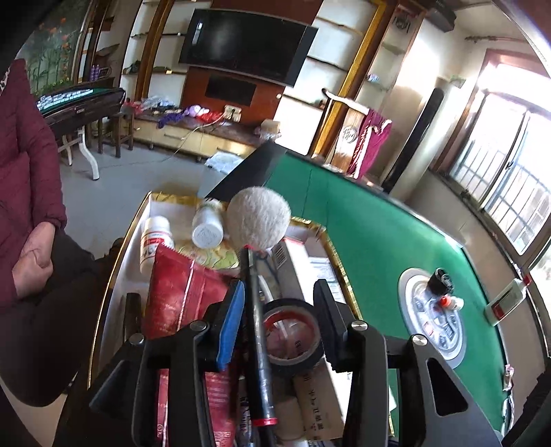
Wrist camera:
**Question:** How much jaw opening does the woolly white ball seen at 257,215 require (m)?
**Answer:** The real width of the woolly white ball seen at 257,215 is roughly 0.060 metres.

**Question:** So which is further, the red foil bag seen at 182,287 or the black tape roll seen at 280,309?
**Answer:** Between the red foil bag seen at 182,287 and the black tape roll seen at 280,309, the one lying at greater depth is the black tape roll.

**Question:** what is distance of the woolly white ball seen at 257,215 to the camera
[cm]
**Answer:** The woolly white ball seen at 257,215 is at a depth of 18.4 centimetres.

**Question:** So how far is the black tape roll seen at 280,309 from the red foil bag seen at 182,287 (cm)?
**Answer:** Straight-line distance, the black tape roll seen at 280,309 to the red foil bag seen at 182,287: 7.0 centimetres.

